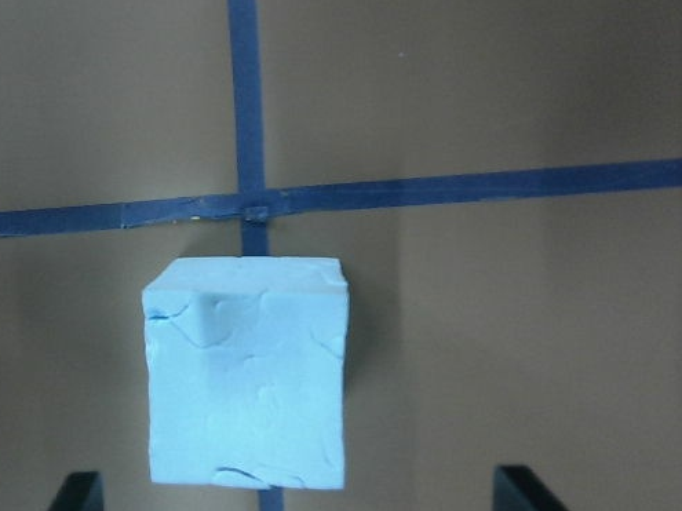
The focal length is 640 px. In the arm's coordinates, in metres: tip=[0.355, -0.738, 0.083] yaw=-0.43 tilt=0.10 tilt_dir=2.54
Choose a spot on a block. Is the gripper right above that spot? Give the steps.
Block: at (245, 332)
Going straight down, the gripper lands at: (296, 440)
Error right in the picture: about -0.014 m
Error up in the picture: about 0.032 m
Picture right, in the arm's axes = (cos(yaw), sin(yaw)) = (cos(-0.43), sin(-0.43)) = (0.909, -0.417)
Picture up, in the arm's axes = (-sin(yaw), cos(yaw)) = (0.417, 0.909)
Move = error right * picture right + error up * picture up = -0.014 * (0.909, -0.417) + 0.032 * (0.417, 0.909) = (0.001, 0.035) m
Target = tip + move = (0.355, -0.738) + (0.001, 0.035) = (0.356, -0.703) m
Length of the move = sqrt(0.001^2 + 0.035^2) = 0.035 m
Lined up (within 0.02 m)? 0.035 >= 0.02, so no
